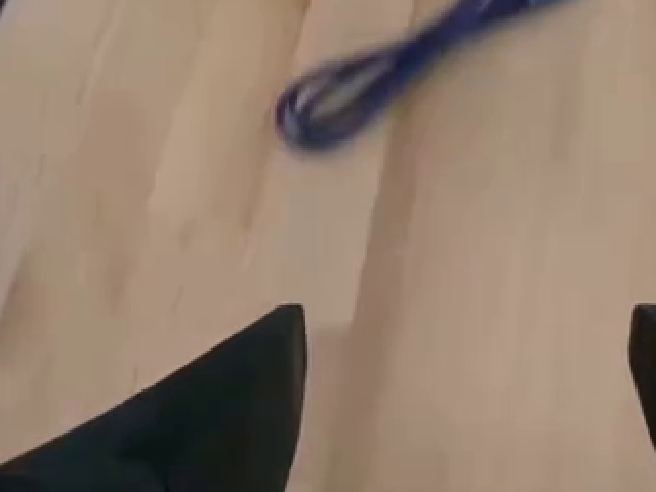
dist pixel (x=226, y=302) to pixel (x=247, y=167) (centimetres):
6
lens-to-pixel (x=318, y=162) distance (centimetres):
26
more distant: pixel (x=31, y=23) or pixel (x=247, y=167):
pixel (x=31, y=23)
